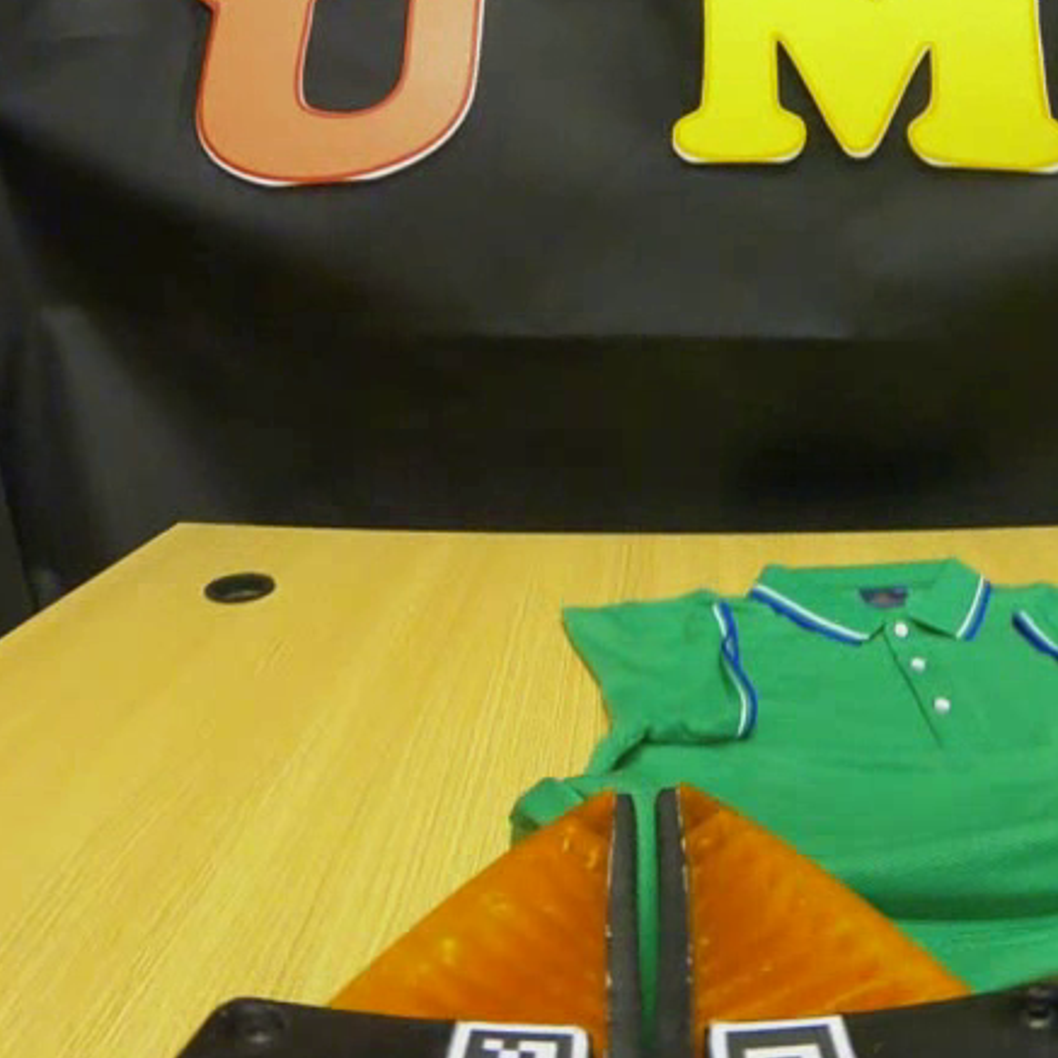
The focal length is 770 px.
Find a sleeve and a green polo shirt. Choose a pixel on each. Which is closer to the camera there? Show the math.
Sleeve: at (657, 647), depth ~ 46.9 cm
Green polo shirt: at (981, 737), depth ~ 34.7 cm
Comparison: 34.7 < 46.9
Closer: green polo shirt
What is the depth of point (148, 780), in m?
0.316
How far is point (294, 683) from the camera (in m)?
0.426
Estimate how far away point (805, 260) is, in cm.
60.9
